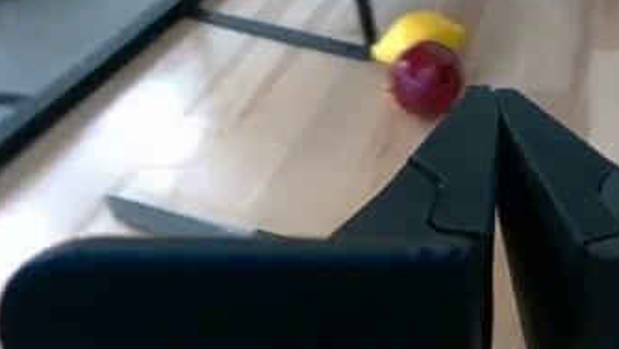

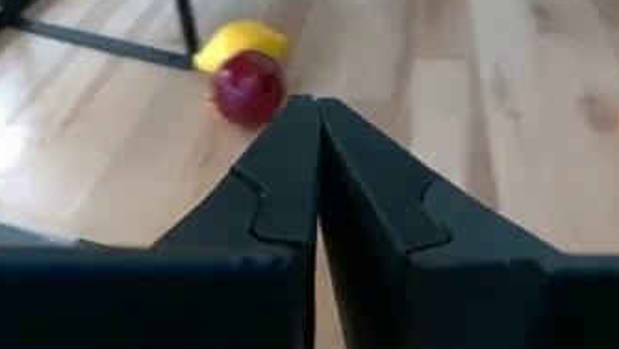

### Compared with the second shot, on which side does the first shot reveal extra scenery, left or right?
left

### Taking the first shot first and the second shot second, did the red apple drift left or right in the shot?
left

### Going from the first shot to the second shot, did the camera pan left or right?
right

